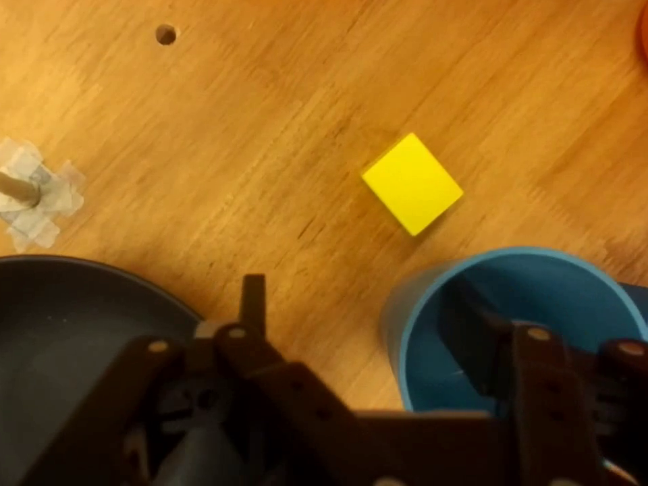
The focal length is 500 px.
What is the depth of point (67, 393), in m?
0.237
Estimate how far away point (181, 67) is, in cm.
23.2
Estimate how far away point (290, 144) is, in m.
0.234
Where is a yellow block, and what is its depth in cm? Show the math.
Pixel: (414, 187)
Opposite edges: (386, 153), (439, 215)
Size in pixels = sqrt((439 - 386)^2 + (215 - 153)^2) = 82 px
Physical size: about 3.4 cm
Distance = focal length * physical size / size in pixels = 500 * 3.4 / 82 = 20.7 cm
